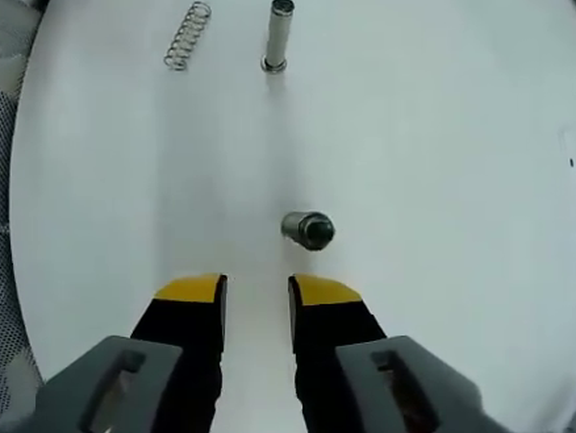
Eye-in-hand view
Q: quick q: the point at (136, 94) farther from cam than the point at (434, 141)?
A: No.
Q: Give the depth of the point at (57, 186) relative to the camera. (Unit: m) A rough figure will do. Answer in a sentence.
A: I'd say 0.14 m.
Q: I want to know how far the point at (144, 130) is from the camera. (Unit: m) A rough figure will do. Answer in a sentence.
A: The camera is 0.15 m from the point at (144, 130).
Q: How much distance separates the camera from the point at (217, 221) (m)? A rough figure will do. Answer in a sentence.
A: It's about 0.15 m away.
